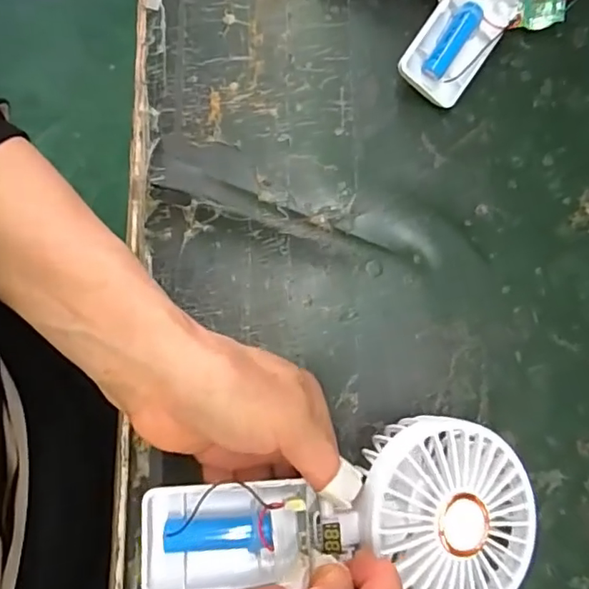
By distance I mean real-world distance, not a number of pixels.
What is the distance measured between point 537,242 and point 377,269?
0.10m

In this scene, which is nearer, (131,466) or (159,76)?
(131,466)

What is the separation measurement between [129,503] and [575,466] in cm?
24.6

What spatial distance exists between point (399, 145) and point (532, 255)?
105 millimetres

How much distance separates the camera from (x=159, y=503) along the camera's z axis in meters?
0.26

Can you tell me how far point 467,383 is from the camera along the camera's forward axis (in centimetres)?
31.6

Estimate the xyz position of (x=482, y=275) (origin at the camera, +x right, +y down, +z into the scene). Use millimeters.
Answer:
(112, -12, 328)

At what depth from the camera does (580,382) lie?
0.32 m

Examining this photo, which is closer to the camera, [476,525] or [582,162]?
[476,525]

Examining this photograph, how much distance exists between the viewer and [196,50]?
13.78 inches

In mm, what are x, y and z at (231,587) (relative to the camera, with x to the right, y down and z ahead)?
(-28, 128, 253)

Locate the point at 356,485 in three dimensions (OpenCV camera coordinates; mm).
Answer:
(28, 85, 254)

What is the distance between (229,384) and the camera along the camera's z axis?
220 millimetres

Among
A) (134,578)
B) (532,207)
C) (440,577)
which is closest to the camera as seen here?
(440,577)

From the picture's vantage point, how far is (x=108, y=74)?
45.45 inches

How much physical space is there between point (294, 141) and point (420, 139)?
0.263 ft

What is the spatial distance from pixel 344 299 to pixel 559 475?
15.1cm

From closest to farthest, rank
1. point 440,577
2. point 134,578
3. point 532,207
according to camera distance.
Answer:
point 440,577
point 134,578
point 532,207

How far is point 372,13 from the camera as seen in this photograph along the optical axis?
0.35 meters

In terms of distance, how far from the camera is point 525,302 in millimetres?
325

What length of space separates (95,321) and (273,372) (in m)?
0.08

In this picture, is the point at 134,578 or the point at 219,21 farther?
the point at 219,21

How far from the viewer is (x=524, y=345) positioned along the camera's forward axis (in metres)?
0.32
